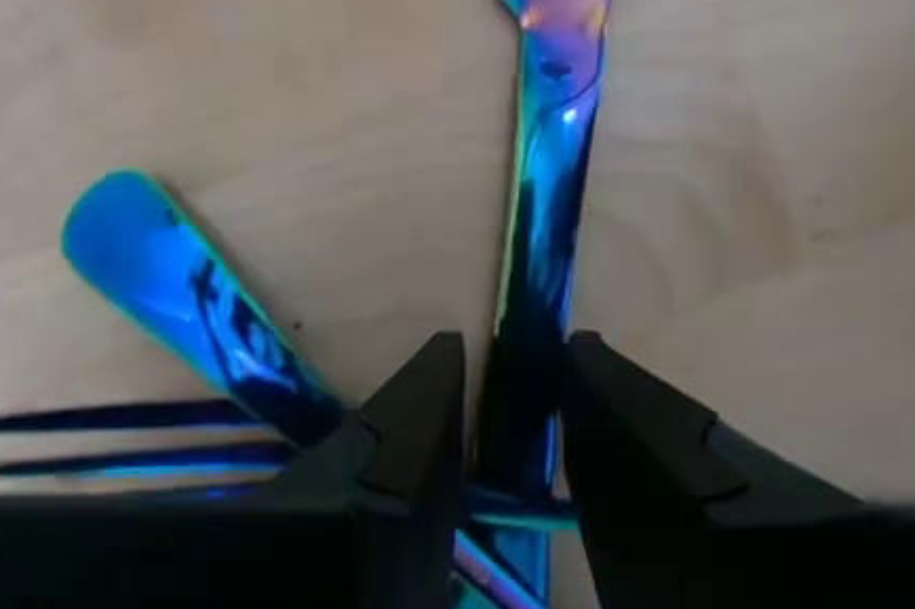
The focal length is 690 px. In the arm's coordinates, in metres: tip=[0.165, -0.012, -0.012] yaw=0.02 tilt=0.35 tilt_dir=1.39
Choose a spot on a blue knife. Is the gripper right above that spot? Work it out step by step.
Blue knife: pixel (547, 171)
Where the gripper would land: (510, 352)
Offset right in the image ≈ 0.005 m
Offset up in the image ≈ 0.028 m
Image right, in the arm's axes = (cos(yaw), sin(yaw)) = (cos(0.02), sin(0.02)) = (1.000, 0.020)
Image up, in the arm's axes = (-sin(yaw), cos(yaw)) = (-0.020, 1.000)
Move = offset right × image right + offset up × image up = 0.005 × (1.000, 0.020) + 0.028 × (-0.020, 1.000) = (0.004, 0.028) m
Goal = tip + move = (0.165, -0.012) + (0.004, 0.028) = (0.169, 0.016) m
Length of the move = √(0.004² + 0.028²) = 0.028 m
Lined up (within 0.02 m)? 0.028 ≥ 0.02, so no
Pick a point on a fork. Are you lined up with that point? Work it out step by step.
Fork: pixel (192, 306)
Where the gripper would land: (510, 352)
Offset right in the image ≈ -0.048 m
Offset up in the image ≈ 0.008 m
Image right, in the arm's axes = (cos(yaw), sin(yaw)) = (cos(0.02), sin(0.02)) = (1.000, 0.020)
Image up, in the arm's axes = (-sin(yaw), cos(yaw)) = (-0.020, 1.000)
Move = offset right × image right + offset up × image up = -0.048 × (1.000, 0.020) + 0.008 × (-0.020, 1.000) = (-0.048, 0.007) m
Goal = tip + move = (0.165, -0.012) + (-0.048, 0.007) = (0.117, -0.005) m
Length of the move = √((-0.048)² + 0.007²) = 0.049 m
Lined up (within 0.02 m)? 0.049 ≥ 0.02, so no
